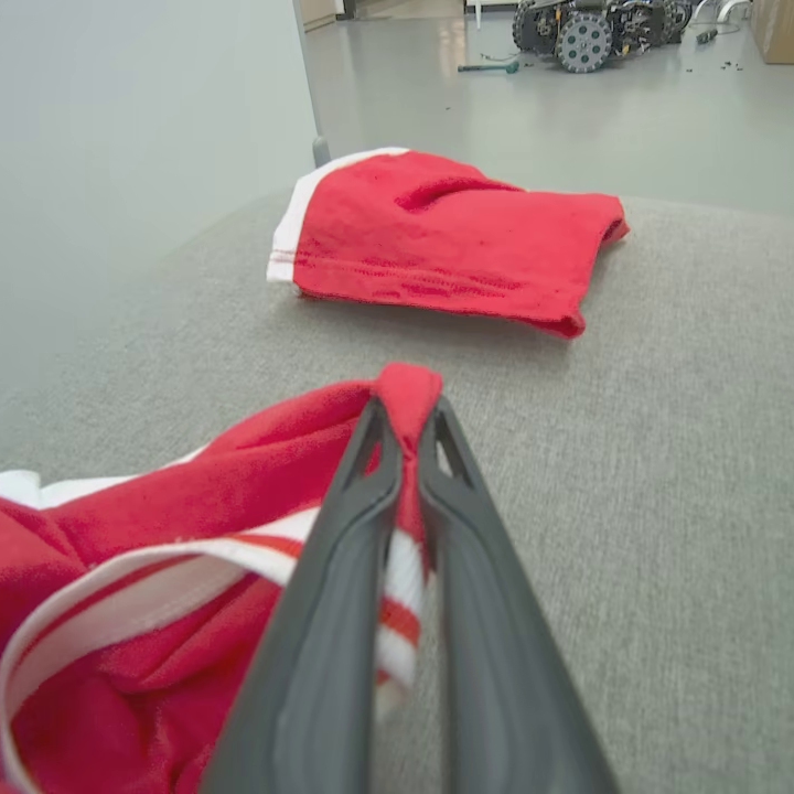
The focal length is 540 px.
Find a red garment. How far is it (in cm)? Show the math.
Location: (404, 233)
Edges: (287, 211), (595, 261)
Size in pixels = √((595 - 287)² + (261 - 211)²) = 312 px
Physical size ≈ 15.2 cm
Distance = focal length · physical size / size in pixels = 540 · 15.2 / 312 = 26.3 cm
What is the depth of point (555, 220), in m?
0.276
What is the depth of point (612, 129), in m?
1.665
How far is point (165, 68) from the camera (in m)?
0.666
